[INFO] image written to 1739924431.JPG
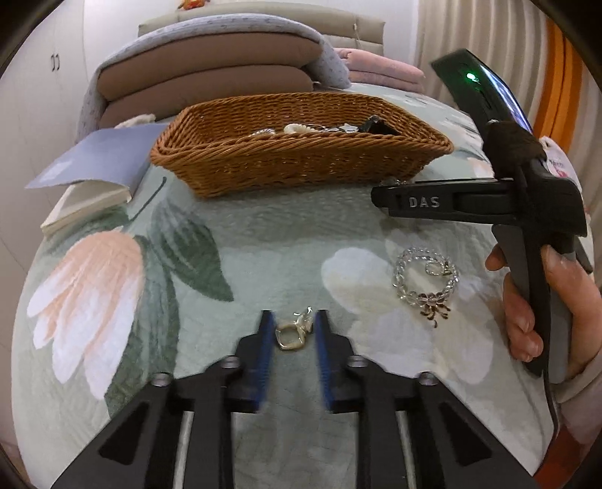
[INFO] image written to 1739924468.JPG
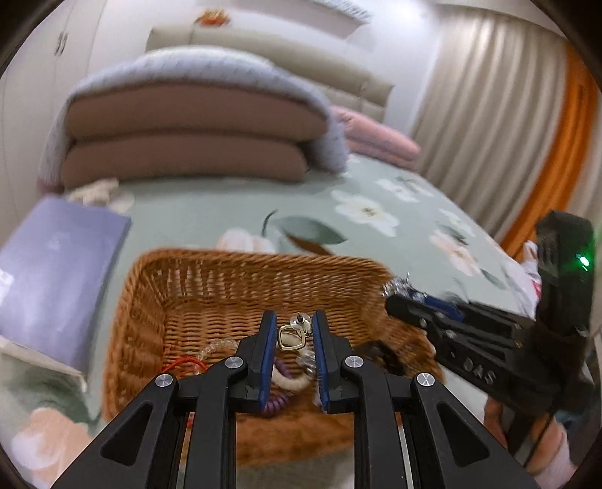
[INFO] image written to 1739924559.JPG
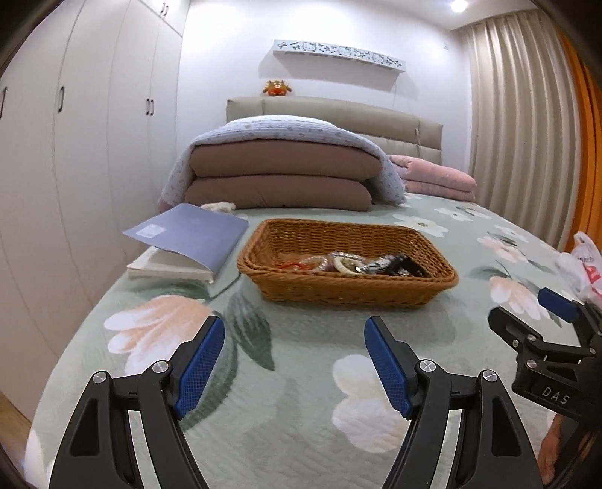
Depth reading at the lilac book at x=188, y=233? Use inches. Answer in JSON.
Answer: {"result_in": 15.6}
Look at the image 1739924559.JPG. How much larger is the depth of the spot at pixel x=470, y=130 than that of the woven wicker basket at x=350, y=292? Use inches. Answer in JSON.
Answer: {"result_in": 55.0}
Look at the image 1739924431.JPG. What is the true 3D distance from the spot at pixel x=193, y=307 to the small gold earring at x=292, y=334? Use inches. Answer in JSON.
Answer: {"result_in": 2.5}
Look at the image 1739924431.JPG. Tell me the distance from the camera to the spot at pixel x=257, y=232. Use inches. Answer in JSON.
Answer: {"result_in": 6.9}
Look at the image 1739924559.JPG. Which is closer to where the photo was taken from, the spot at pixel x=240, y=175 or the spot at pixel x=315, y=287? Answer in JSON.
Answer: {"result": "spot at pixel x=315, y=287"}
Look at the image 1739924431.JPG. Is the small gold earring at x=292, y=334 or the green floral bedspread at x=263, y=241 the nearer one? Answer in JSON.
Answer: {"result": "small gold earring"}
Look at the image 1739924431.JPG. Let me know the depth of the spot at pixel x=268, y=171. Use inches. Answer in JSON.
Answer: {"result_in": 7.4}
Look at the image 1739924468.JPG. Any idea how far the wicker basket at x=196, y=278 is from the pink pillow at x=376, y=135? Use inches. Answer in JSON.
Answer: {"result_in": 50.2}
